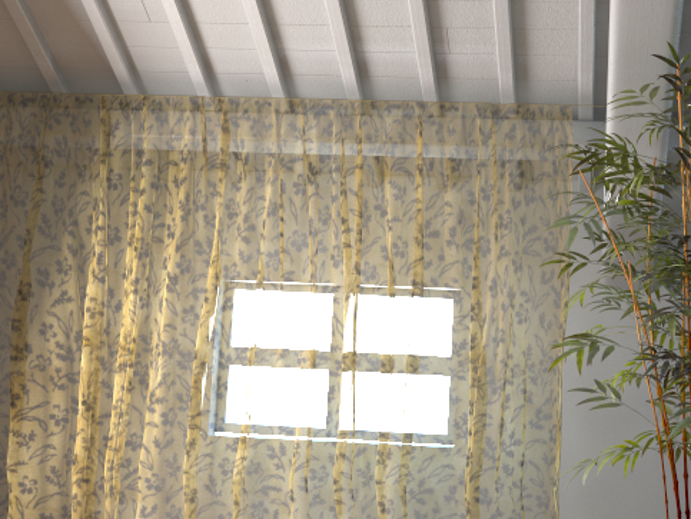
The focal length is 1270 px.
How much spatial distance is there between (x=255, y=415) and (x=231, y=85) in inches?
327

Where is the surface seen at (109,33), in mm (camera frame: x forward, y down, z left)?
(6871, -1204, 1246)

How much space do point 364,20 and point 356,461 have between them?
8439 millimetres

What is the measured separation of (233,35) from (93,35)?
0.78 metres

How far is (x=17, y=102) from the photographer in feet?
56.2

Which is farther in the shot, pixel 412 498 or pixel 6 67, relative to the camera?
pixel 412 498

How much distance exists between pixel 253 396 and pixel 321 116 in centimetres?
339

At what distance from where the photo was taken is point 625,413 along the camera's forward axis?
733cm

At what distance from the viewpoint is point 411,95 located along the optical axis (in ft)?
23.1

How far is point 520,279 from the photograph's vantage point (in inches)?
505

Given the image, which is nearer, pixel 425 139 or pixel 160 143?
pixel 425 139

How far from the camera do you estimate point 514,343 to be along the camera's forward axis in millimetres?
13344

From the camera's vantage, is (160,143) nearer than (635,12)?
No

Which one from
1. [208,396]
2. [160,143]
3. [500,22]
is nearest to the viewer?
[500,22]

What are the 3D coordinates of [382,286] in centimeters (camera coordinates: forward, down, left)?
(1462, 31, -43)

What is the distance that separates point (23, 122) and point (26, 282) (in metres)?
8.80

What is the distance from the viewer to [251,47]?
6896 mm

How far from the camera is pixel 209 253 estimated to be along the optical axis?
15.9m

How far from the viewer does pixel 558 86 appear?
679 centimetres

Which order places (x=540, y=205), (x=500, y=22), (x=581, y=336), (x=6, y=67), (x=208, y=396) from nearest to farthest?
(x=581, y=336) → (x=500, y=22) → (x=6, y=67) → (x=540, y=205) → (x=208, y=396)

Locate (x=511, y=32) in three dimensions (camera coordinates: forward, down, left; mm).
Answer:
(6402, -1163, -846)

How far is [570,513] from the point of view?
289 inches

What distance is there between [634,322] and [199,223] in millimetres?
9351
